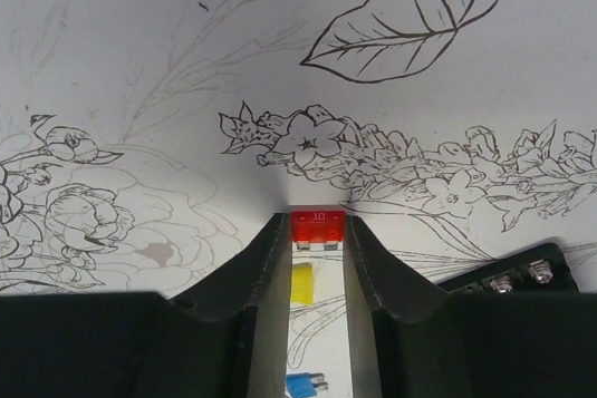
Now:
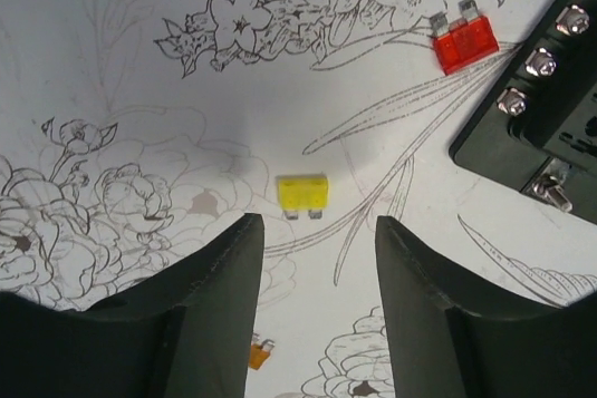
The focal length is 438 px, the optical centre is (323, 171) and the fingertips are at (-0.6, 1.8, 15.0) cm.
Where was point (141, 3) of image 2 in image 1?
[231, 79]
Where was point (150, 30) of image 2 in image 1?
[222, 103]
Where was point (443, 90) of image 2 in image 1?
[422, 263]
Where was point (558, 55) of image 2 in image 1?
[515, 283]
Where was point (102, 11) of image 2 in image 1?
[187, 63]
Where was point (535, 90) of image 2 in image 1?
[484, 297]
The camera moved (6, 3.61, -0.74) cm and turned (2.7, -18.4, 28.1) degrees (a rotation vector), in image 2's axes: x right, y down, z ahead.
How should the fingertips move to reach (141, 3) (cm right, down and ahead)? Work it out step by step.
Same point in image 1: (231, 79)
Lens distortion: small
Without the rotation = (231, 79) rotated by (-2.7, 18.4, -28.1) degrees = (341, 121)
Disparity in x = 341 − 141 = 200 px
Pixels from centre = 341 − 323 = 18 px
Depth = (focal length × move right − pixels from centre × move ahead) / disparity = (438 × 6 − 18 × (-0.74)) / 200 = (2628 − (-13.32)) / 200 = 2641.32 / 200 = 13.2 cm
Right of the camera = (x − centre x) × depth / focal length = (141 − 323) × 13.2 / 438 = -5.5 cm
Down from the camera = (y − centre y) × depth / focal length = (3 − 171) × 13.2 / 438 = -5.1 cm
Offset = (right, down, depth) − fingertips = (-5.5, -5.1, 13.2) − (-0.6, 1.8, 15.0) = (-4.9, -6.9, -1.8) cm
Is that point where the fingertips would close? no
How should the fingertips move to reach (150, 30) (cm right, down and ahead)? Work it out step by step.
Same point in image 1: (222, 103)
Lens distortion: small
Without the rotation = (222, 103) rotated by (-2.7, 18.4, -28.1) degrees = (345, 145)
Disparity in x = 345 − 150 = 195 px
Pixels from centre = 345 − 323 = 22 px
Depth = (focal length × move right − pixels from centre × move ahead) / disparity = (438 × 6 − 22 × (-0.74)) / 195 = (2628 − (-16.28)) / 195 = 2644.28 / 195 = 13.6 cm
Right of the camera = (x − centre x) × depth / focal length = (150 − 323) × 13.6 / 438 = -5.4 cm
Down from the camera = (y − centre y) × depth / focal length = (30 − 171) × 13.6 / 438 = -4.4 cm
Offset = (right, down, depth) − fingertips = (-5.4, -4.4, 13.6) − (-0.6, 1.8, 15.0) = (-4.8, -6.2, -1.4) cm
Is that point where the fingertips would close? no
